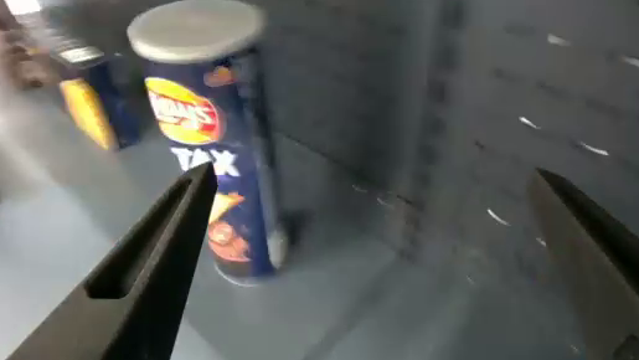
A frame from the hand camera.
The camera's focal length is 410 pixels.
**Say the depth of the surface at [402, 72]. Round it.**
0.27 m.

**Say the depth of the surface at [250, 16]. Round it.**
0.24 m.

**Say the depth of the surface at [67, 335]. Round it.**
0.07 m.

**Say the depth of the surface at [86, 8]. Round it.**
0.61 m.

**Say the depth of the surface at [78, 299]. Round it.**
0.08 m.

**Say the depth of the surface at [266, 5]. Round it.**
0.33 m.

